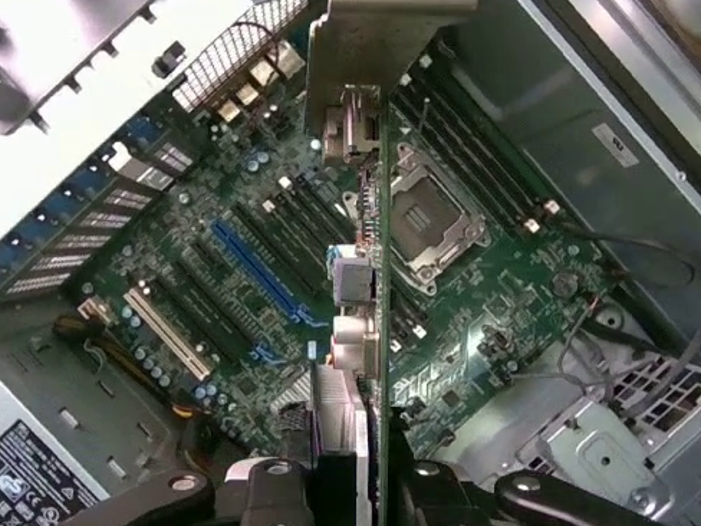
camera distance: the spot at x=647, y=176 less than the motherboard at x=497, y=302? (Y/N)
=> Y.
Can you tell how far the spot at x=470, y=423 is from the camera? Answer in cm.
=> 44.9cm.
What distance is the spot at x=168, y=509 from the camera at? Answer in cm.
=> 9.1cm.
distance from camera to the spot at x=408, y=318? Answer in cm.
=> 43.6cm.
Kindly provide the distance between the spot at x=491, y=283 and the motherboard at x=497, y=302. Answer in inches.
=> 0.6in.
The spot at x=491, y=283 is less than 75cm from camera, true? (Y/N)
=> Y.
